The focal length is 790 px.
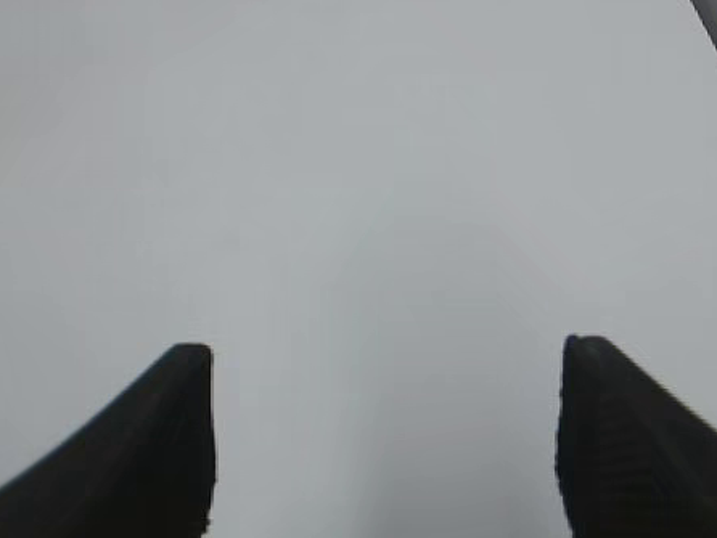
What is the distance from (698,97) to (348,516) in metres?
0.329

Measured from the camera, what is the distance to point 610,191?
0.439 meters

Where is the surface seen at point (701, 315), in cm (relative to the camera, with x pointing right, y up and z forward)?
(17.3, -2.3, 39.3)

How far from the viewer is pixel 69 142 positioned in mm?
479

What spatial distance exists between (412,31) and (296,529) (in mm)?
330

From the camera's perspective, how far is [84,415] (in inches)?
14.91

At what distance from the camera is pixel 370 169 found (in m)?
0.457

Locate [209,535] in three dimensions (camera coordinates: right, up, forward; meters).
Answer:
(-0.063, -0.113, 0.345)

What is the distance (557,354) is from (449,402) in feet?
0.195

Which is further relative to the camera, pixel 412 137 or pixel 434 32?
pixel 434 32

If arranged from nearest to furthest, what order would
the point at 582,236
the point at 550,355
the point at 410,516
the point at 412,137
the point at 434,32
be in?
the point at 410,516, the point at 550,355, the point at 582,236, the point at 412,137, the point at 434,32

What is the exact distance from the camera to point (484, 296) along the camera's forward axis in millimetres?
405

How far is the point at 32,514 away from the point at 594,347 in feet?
0.242

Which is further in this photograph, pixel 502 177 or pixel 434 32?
pixel 434 32

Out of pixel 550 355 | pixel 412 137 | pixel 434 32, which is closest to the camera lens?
pixel 550 355

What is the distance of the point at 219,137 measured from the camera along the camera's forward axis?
0.476 meters

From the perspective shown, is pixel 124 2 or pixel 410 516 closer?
pixel 410 516

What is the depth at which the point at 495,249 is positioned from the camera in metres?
0.421

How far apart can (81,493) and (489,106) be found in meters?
0.432

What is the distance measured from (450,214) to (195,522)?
337 millimetres

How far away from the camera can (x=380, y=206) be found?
44.0 centimetres

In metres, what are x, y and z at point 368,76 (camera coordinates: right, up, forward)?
(0.007, 0.123, 0.500)

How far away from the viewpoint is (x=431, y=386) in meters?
0.378
